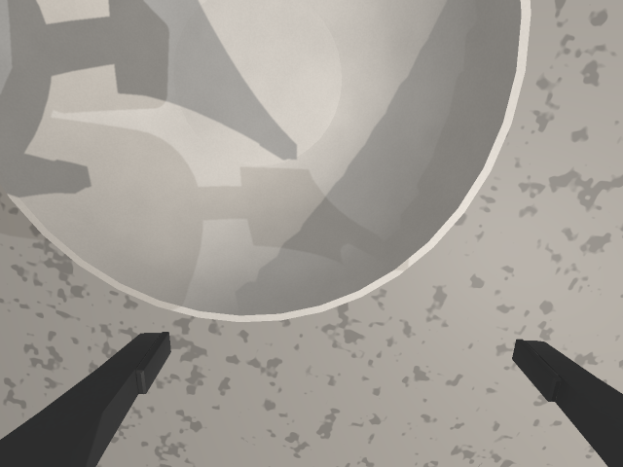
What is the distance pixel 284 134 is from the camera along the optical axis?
182mm

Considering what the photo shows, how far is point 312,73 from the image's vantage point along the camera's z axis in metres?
0.174

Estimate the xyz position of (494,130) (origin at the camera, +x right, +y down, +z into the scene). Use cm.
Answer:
(6.4, -3.6, 13.0)

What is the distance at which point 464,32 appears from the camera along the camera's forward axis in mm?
139

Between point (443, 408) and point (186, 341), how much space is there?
0.541 feet

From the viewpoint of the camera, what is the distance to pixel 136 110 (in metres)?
0.174

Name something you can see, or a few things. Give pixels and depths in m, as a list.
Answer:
- bowl (253, 139): 0.183 m

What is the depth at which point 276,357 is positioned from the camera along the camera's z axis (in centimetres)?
22.4

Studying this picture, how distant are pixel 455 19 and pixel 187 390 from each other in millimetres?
241

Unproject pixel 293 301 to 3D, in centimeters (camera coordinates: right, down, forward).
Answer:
(-0.7, 2.8, 15.4)

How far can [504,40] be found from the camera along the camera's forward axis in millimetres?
125

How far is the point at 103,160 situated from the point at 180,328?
105 mm

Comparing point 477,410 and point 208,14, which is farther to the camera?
point 477,410

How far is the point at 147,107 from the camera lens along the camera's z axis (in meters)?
0.177

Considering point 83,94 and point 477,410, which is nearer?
point 83,94

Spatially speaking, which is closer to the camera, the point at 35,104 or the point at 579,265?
the point at 35,104

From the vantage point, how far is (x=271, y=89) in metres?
0.177

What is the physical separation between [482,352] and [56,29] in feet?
0.872
